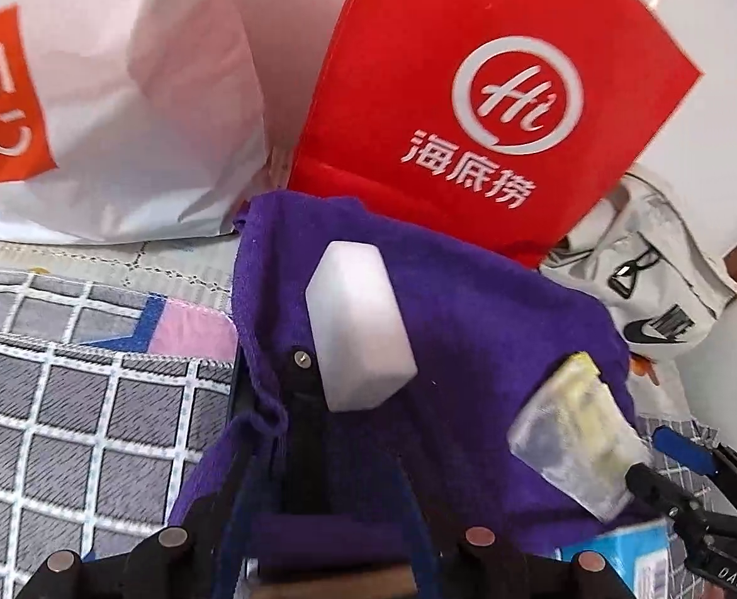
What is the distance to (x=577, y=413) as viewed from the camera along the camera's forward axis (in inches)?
9.54

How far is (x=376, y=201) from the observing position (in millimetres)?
273

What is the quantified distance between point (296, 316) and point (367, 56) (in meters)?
0.161

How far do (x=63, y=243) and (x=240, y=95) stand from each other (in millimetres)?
139

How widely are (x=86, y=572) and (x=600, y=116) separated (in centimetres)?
32.3

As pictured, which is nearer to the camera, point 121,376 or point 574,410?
point 121,376

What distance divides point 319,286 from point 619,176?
241 mm

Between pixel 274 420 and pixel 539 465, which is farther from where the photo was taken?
pixel 539 465

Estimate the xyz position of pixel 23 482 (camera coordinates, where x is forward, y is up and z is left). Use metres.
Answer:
(0.113, -0.080, 0.164)

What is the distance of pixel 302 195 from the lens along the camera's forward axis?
0.243 meters

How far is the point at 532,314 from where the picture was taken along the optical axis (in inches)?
12.74

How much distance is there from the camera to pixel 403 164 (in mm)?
250

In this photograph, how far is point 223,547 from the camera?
6.6cm

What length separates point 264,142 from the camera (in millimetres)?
242

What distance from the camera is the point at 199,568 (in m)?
0.058

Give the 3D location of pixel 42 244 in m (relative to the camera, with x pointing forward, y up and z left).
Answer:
(0.182, 0.047, 0.205)

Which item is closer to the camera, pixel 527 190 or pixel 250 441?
pixel 250 441

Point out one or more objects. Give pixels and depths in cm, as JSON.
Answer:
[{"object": "sponge", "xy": [360, 331], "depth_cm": 17.7}]
